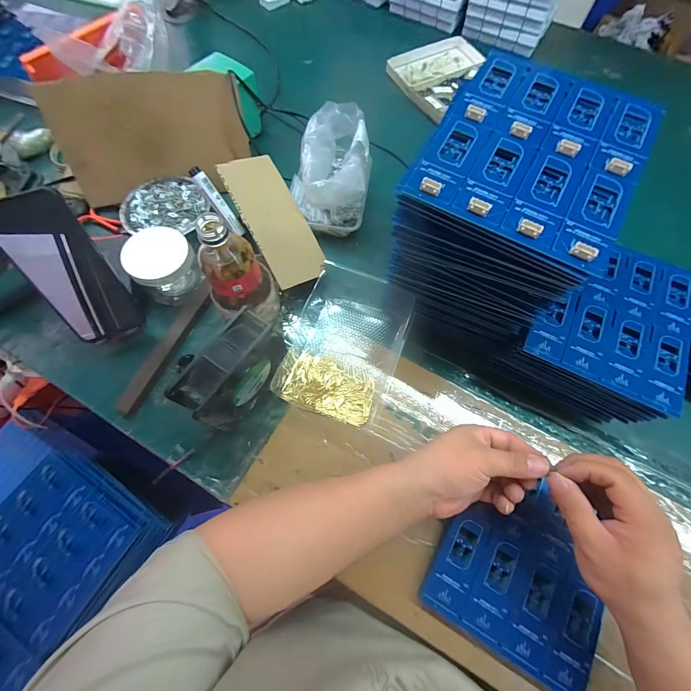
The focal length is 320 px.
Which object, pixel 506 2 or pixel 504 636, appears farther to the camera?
pixel 506 2

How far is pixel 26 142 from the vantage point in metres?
0.53

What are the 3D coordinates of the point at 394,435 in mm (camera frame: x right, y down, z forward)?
(61, 112, 398)

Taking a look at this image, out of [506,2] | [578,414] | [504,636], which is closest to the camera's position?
[504,636]

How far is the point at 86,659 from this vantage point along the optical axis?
7.90 inches

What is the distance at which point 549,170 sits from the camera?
10.46 inches

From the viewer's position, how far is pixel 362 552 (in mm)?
313

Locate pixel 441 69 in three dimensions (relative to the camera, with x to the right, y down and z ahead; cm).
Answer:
(20.0, -57.5, 66.9)

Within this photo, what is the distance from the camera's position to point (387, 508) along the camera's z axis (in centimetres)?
30.9

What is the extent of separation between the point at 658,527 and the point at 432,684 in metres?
0.23

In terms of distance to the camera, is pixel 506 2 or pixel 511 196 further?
pixel 506 2

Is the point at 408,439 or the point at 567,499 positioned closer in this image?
the point at 567,499

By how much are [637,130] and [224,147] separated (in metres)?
0.51

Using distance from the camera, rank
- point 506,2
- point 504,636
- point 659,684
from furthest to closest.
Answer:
point 506,2
point 504,636
point 659,684

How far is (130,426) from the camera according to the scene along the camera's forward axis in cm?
39.7

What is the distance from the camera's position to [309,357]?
0.43m

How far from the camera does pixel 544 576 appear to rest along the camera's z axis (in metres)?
0.33

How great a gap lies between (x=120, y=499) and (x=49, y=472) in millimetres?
106

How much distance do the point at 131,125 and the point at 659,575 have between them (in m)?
0.77

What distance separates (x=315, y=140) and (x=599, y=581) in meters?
0.57

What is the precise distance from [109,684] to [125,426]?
0.27m

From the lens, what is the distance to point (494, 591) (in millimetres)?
325

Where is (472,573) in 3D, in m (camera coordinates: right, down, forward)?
(0.131, 0.234, 0.329)
